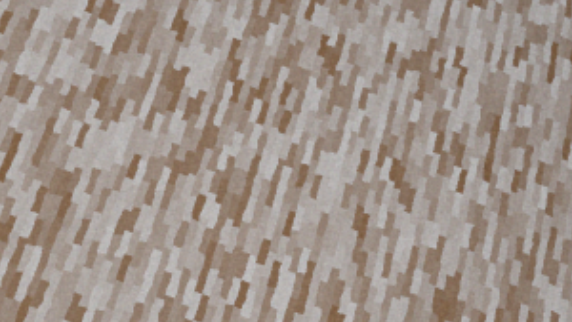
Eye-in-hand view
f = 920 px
Estimate the camera's range to point (x=487, y=77). Tell me briefly.
Looks like 128.5 cm.

Is it the case that point (x=143, y=284) is closer to the camera than point (x=477, y=54)? Return a boolean.
True

Tell me the distance from the viewpoint to point (x=208, y=147). Tell me briefly.
Its depth is about 114.0 cm.

